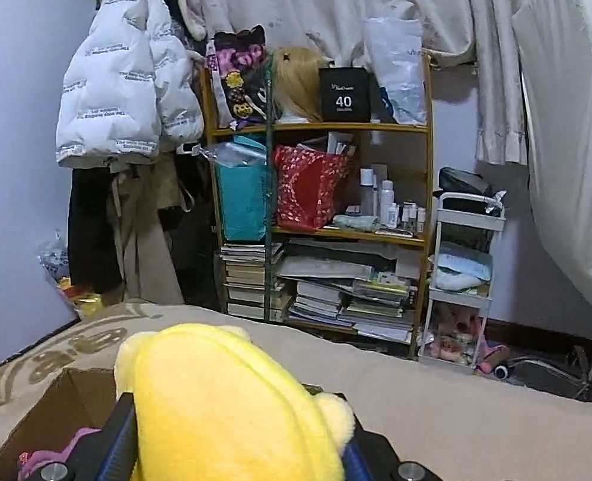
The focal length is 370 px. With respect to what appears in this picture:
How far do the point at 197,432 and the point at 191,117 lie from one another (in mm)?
1097

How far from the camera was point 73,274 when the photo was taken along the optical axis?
1082 mm

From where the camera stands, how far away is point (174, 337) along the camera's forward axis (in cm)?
10.7

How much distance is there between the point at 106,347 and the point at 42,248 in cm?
85.2

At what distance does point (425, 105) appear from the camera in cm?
92.3

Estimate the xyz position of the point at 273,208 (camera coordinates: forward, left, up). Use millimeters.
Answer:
(1121, 66, 98)

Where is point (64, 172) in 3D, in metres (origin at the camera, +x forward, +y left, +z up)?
(1.185, 0.858, 0.296)

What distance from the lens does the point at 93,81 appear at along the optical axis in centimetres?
82.7

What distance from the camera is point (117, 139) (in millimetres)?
850

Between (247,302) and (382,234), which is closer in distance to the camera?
(382,234)

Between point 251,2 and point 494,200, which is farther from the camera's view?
point 251,2

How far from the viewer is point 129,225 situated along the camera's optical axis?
3.740 feet

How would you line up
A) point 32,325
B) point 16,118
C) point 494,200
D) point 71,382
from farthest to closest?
1. point 32,325
2. point 16,118
3. point 494,200
4. point 71,382

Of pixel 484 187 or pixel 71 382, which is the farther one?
pixel 484 187

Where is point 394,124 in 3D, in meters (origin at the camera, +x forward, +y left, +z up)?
(0.966, -0.281, 0.329)

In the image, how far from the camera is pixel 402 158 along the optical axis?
1.221 meters

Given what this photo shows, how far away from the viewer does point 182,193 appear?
1.252 metres

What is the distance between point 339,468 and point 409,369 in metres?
0.428

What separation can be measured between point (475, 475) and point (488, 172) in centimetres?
107.4

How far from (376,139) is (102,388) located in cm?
118.5

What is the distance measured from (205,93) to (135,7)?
37.5 cm

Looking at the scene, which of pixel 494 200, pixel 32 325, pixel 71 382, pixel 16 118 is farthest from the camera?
pixel 32 325

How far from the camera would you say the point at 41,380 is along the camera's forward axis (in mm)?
419
